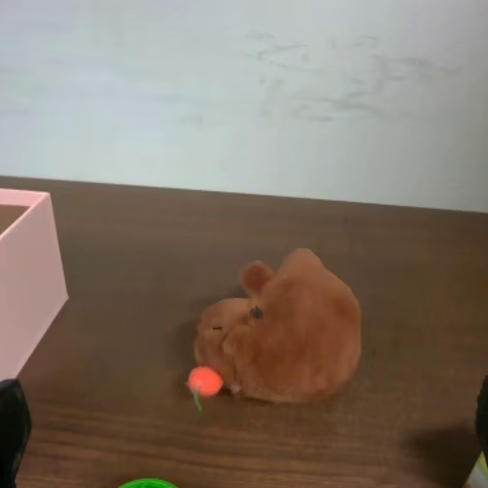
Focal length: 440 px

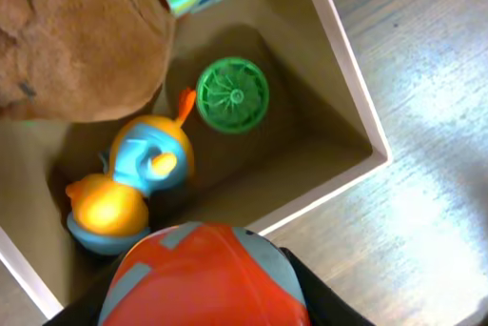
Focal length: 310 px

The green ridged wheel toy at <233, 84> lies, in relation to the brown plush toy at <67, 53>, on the right side of it in the image.
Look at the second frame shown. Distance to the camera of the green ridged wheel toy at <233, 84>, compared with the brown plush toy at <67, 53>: farther.
